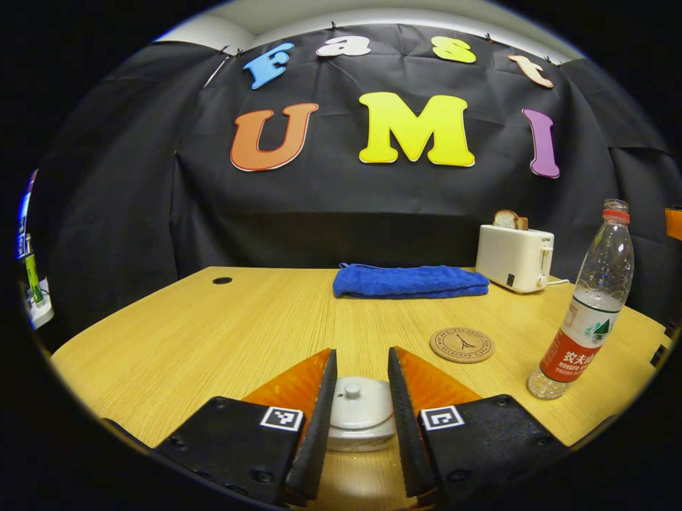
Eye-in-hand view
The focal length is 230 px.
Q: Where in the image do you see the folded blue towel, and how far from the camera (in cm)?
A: (410,280), 46.3 cm
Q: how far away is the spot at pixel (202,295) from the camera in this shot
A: 42.6 cm
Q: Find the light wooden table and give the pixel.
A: (197,333)
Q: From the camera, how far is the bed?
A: No bed in view
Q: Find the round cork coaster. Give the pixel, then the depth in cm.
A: (461,345), 23.9 cm
